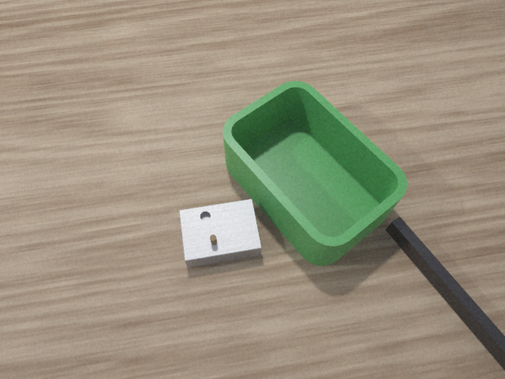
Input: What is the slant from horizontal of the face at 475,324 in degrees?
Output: 89°
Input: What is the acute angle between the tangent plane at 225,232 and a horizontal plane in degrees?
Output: 0°
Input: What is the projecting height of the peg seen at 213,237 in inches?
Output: 0.5 inches
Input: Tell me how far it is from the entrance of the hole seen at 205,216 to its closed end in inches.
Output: 0.3 inches
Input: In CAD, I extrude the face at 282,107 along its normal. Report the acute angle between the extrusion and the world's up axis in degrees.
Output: 90°
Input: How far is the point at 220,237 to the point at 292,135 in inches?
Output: 5.7 inches
